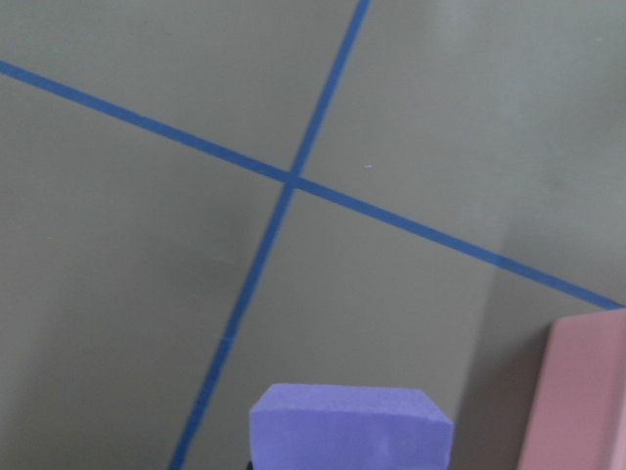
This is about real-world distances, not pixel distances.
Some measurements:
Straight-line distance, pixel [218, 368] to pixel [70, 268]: 13.4 cm.
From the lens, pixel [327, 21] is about 40.1 cm away.
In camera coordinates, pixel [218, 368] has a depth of 34.2 cm.
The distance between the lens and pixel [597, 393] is 31.1 cm.
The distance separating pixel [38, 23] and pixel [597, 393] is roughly 50.8 cm.
